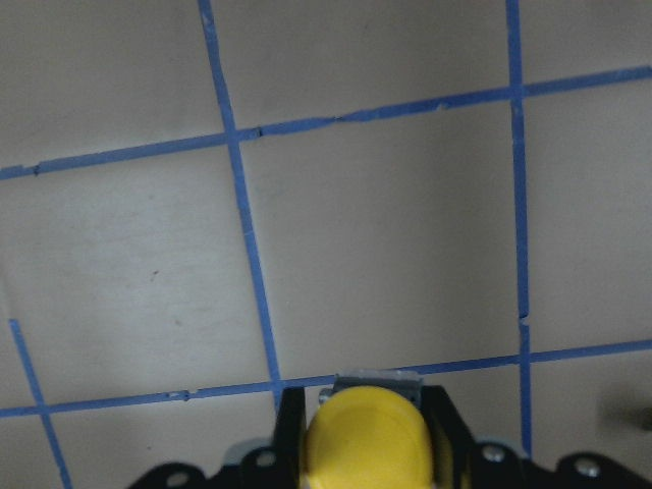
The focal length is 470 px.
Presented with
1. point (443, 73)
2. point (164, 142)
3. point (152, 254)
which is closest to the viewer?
point (443, 73)

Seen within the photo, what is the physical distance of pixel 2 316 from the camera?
1.519ft

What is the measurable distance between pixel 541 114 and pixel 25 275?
19.14 inches

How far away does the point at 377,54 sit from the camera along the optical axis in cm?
38.1

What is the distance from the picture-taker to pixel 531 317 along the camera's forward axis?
0.439m

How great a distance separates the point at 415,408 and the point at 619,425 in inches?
17.04

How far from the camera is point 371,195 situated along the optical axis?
0.414 meters

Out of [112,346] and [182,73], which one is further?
[112,346]

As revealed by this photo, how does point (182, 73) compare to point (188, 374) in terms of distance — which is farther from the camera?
point (188, 374)

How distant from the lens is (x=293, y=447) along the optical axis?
0.121 metres

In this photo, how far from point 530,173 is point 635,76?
10.8 cm

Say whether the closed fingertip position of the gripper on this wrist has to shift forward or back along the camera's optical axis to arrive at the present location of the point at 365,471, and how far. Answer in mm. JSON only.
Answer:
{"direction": "back", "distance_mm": 23}

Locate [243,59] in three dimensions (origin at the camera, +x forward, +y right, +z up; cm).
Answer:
(38.7, -6.9, 15.1)

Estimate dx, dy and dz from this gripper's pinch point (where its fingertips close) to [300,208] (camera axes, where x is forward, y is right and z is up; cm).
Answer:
(26.0, -3.7, 9.0)

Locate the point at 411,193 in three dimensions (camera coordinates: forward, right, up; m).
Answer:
(0.412, 0.072, 0.045)

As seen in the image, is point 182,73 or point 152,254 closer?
point 182,73

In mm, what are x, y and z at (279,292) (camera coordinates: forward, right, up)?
(444, -45, -45)

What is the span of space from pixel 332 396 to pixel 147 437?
421 millimetres

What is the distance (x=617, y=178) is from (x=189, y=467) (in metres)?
0.415

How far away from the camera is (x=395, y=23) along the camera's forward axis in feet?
1.228

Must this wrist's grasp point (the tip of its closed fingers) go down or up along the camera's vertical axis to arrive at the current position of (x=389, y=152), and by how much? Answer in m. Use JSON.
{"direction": "up", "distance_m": 0.136}

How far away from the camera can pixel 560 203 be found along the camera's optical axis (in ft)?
1.338

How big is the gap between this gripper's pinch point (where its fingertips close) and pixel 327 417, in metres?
0.020

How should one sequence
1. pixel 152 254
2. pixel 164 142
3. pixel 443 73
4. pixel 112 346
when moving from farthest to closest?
pixel 112 346
pixel 152 254
pixel 164 142
pixel 443 73

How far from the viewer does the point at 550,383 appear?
457 mm

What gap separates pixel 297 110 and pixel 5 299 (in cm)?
33.7

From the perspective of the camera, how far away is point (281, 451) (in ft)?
0.381
